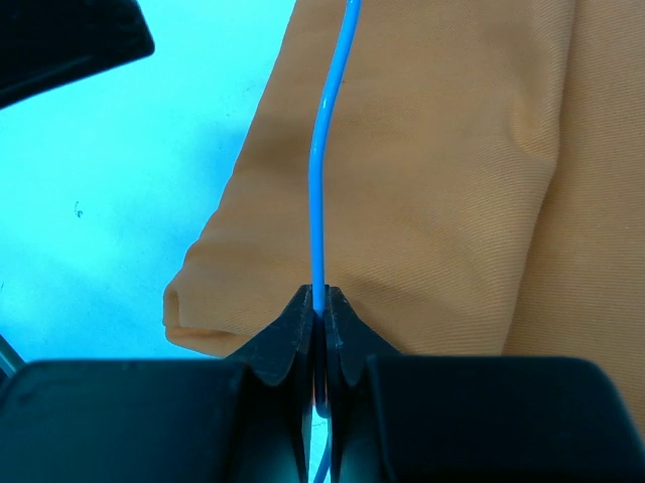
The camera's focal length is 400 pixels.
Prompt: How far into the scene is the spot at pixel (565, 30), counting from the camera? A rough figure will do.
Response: Approx. 7 inches.

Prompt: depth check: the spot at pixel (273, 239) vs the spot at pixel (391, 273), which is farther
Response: The spot at pixel (273, 239).

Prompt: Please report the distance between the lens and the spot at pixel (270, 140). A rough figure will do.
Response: Approx. 10 inches.

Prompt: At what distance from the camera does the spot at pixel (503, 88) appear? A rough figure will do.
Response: Approx. 7 inches.

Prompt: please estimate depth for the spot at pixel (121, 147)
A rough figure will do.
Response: Approx. 14 inches.

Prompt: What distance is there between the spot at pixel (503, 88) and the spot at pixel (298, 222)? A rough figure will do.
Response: Approx. 5 inches.

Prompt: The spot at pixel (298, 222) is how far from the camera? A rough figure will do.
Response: Approx. 8 inches.

